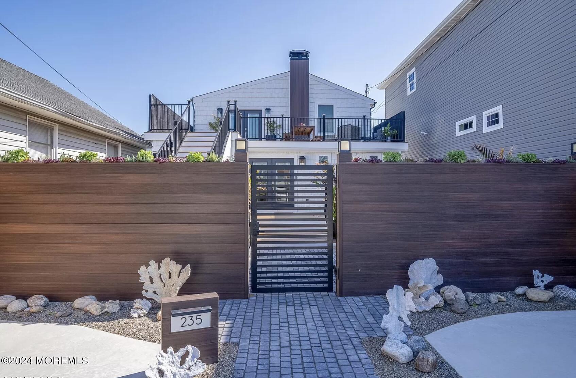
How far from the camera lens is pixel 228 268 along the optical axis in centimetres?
401

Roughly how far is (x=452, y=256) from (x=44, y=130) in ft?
27.4

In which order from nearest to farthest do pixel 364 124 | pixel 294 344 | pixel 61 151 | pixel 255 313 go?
pixel 294 344 < pixel 255 313 < pixel 61 151 < pixel 364 124

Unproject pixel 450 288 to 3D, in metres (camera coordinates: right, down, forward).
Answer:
(2.15, 1.32, 3.89)

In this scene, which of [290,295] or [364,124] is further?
[364,124]

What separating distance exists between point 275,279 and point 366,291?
51.5 inches

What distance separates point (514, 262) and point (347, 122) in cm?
912

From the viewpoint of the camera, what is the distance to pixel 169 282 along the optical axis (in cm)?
373

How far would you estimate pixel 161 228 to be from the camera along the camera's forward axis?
3990mm

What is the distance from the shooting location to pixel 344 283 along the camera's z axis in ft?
13.5

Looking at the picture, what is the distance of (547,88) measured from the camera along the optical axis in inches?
239

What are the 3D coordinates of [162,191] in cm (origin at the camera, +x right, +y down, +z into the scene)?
(-170, 3, 400)

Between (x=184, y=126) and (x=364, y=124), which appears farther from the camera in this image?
(x=364, y=124)

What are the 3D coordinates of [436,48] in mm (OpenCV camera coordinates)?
(4996, -4722, 9875)

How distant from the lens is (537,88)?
20.6ft

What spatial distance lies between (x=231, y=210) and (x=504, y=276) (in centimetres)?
401

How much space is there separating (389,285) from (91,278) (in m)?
4.07

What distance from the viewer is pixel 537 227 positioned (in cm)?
424

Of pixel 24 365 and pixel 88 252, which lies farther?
pixel 88 252

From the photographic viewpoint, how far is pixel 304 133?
10.8m

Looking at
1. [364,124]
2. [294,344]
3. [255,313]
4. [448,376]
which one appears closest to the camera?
[448,376]

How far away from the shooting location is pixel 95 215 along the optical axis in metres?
3.96

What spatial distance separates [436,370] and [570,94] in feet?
20.0
